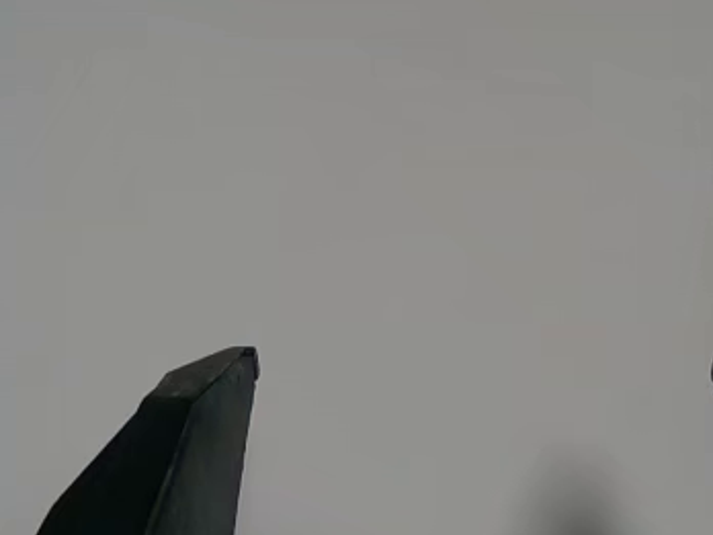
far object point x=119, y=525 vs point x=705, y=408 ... Point x=705, y=408
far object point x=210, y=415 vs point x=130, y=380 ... Point x=130, y=380
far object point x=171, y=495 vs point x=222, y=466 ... Point x=222, y=466
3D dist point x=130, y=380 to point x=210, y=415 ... 91 millimetres
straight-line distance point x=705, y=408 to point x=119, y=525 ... 153 millimetres
